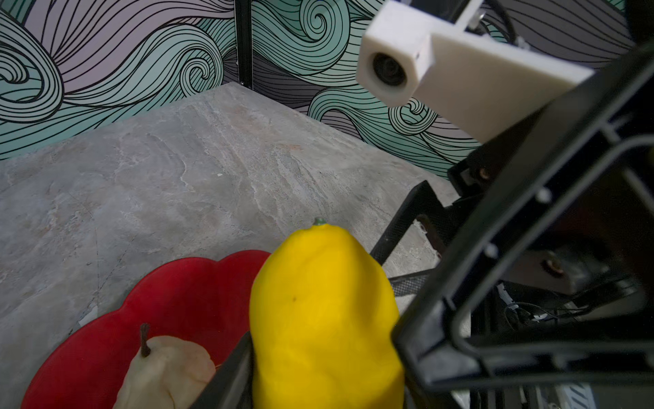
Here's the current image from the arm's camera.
nearest pick (pixel (254, 363), pixel (325, 116)): Pixel (254, 363)
distant one of pixel (286, 29), pixel (268, 304): Pixel (286, 29)
pixel (254, 363) distance from pixel (286, 29): 70.4cm
